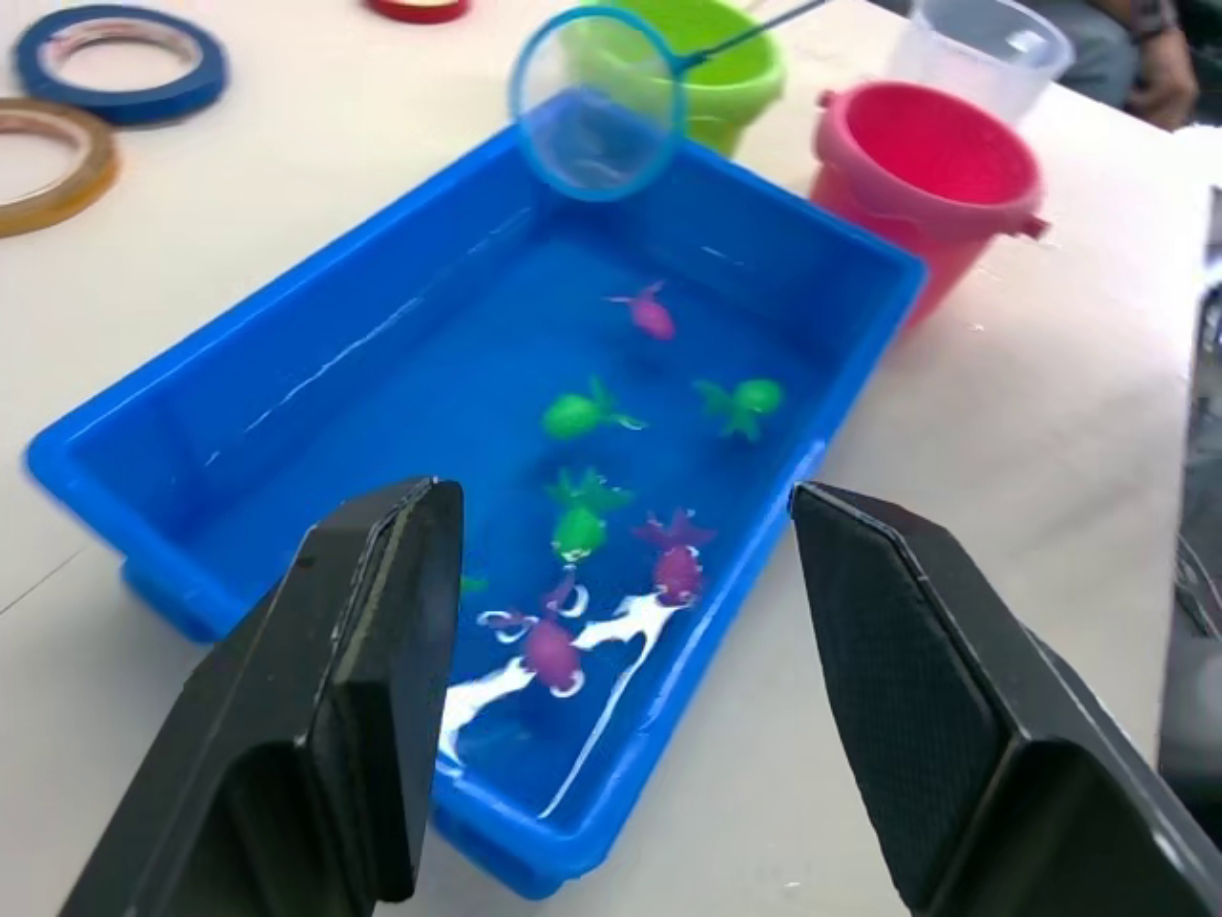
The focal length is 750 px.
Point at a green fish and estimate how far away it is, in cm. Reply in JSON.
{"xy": [757, 396], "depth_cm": 33.7}
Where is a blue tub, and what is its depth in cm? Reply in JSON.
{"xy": [413, 352], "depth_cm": 31.3}
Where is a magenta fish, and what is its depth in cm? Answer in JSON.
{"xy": [676, 572], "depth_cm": 26.9}
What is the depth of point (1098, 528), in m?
0.361
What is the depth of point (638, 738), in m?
0.187
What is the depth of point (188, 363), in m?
0.220
